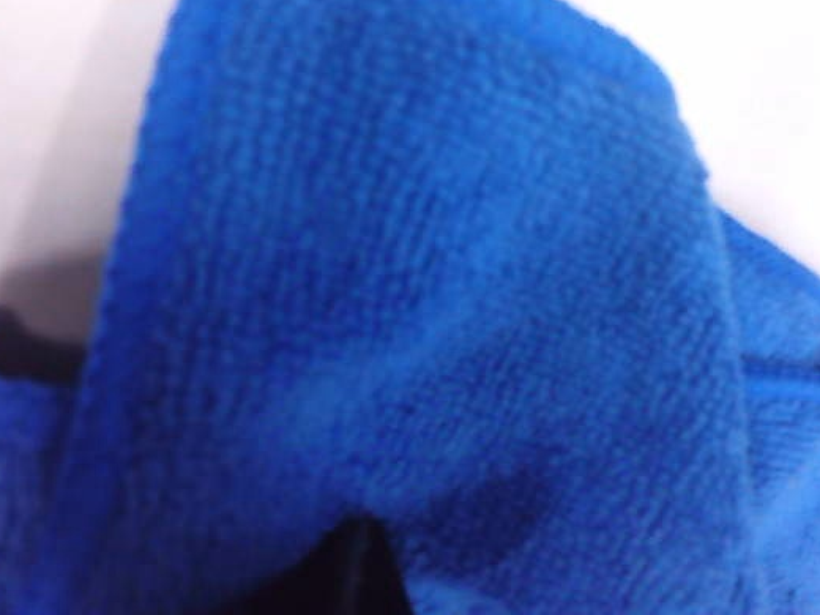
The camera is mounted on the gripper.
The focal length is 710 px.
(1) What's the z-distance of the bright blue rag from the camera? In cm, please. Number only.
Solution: 8.8
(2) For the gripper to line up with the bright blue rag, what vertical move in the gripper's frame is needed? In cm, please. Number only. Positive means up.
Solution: 3.1
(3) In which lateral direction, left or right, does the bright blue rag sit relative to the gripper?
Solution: right
